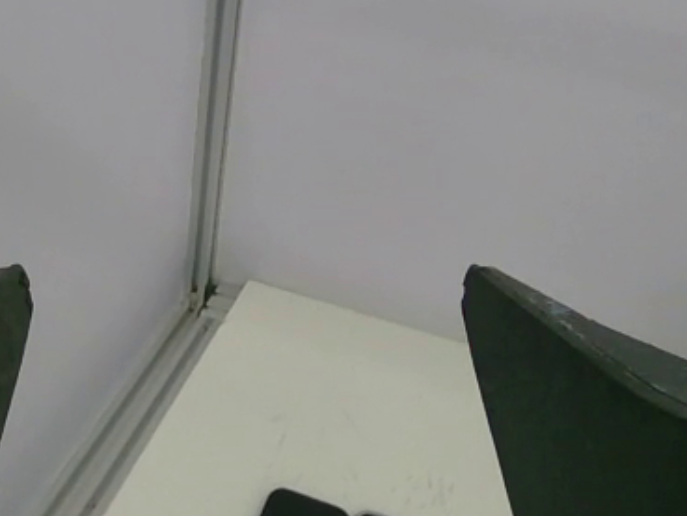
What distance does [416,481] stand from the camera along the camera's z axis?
717 mm

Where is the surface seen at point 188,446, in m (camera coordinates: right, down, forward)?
(-0.148, 0.179, 0.700)

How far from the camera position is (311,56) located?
2.509 ft

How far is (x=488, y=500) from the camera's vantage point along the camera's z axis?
71.6cm

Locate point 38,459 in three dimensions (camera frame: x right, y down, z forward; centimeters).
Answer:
(-27.1, 17.9, 63.5)

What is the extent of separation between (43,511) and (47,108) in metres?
0.38

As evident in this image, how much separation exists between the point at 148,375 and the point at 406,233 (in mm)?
332

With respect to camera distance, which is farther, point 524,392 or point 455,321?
point 455,321

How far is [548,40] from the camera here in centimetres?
70.8

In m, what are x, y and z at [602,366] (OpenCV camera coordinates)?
(0.032, 0.013, 0.098)

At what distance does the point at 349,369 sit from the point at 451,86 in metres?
0.33

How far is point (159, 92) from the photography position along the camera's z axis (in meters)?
0.67

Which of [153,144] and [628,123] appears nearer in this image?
[153,144]

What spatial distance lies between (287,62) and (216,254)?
0.913ft

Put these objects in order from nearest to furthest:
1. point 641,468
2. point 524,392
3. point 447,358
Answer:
point 641,468 < point 524,392 < point 447,358

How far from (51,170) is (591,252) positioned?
0.57 metres

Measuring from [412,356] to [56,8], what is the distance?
56.2 cm

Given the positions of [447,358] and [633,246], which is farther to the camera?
[447,358]

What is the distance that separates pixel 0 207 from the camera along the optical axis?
0.46m

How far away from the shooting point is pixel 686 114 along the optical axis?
2.363ft

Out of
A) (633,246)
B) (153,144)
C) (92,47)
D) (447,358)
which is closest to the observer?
(92,47)

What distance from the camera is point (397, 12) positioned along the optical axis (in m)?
0.72

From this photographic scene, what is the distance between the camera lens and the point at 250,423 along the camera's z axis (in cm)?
73.7
